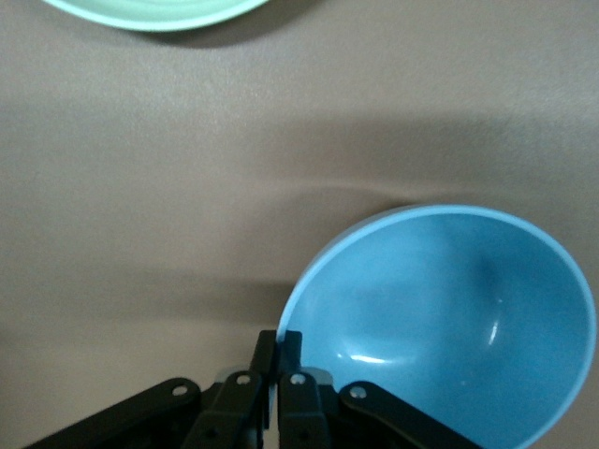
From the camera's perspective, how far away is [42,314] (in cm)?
21.9

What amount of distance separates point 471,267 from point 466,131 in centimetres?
6.7

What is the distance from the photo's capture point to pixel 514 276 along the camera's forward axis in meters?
0.166

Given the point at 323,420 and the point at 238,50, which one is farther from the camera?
the point at 238,50

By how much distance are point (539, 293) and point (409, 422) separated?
10.0cm

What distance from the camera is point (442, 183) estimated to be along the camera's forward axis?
0.185 metres

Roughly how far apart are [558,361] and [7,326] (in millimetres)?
300

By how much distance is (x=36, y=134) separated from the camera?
186 millimetres

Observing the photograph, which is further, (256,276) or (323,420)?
(256,276)

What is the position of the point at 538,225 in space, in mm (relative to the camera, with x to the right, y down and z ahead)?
(124, -1, 189)

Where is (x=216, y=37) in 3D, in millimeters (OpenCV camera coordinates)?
(-40, -89, 169)

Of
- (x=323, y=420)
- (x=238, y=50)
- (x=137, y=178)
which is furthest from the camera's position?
(x=137, y=178)

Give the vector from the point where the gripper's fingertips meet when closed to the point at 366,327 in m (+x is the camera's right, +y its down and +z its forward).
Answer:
(0.045, -0.008, 0.034)

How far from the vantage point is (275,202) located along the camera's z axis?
0.191m

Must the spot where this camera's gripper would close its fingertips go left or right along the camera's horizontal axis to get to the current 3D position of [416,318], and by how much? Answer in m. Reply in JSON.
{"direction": "right", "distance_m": 0.072}

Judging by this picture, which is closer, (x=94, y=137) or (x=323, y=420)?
(x=323, y=420)

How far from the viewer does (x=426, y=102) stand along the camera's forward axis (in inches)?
6.83

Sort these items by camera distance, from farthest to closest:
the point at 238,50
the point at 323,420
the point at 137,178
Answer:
the point at 137,178 → the point at 238,50 → the point at 323,420

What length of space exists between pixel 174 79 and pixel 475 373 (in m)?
0.211

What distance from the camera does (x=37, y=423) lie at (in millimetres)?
244

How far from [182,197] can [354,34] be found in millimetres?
117

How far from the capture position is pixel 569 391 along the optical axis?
149 mm

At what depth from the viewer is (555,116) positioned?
17.3cm

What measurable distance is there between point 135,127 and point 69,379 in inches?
6.69

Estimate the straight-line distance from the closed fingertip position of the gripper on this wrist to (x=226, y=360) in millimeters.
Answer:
71

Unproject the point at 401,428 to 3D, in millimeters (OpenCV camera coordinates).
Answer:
(26, 52, 94)

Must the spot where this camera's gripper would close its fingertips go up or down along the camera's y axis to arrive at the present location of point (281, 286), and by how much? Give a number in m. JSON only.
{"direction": "up", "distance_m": 0.029}
